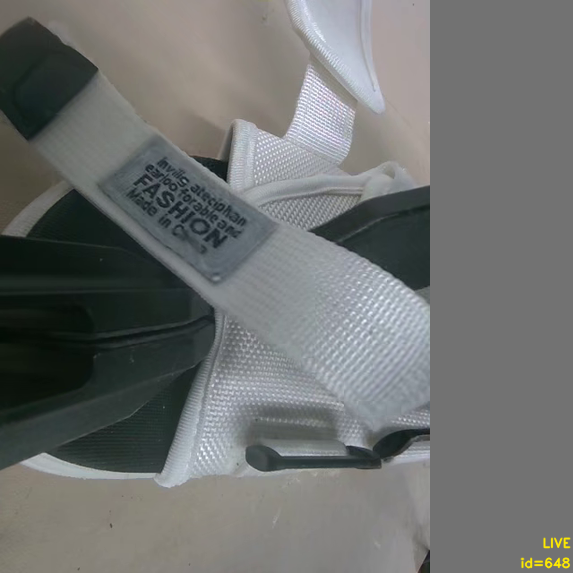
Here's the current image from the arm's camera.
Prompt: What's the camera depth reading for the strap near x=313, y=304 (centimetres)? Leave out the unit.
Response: 6

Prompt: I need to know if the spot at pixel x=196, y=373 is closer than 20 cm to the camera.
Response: yes

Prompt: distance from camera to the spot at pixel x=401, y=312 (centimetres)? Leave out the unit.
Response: 6

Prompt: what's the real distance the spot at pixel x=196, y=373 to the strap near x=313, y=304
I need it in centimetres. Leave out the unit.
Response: 4

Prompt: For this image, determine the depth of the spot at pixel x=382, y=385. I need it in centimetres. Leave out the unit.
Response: 6

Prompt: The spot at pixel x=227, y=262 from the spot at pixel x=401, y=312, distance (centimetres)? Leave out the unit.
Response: 3

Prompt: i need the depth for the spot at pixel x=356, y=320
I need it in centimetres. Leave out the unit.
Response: 6

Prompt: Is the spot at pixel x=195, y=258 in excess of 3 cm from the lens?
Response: yes

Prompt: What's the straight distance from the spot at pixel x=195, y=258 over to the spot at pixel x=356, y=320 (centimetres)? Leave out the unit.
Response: 3

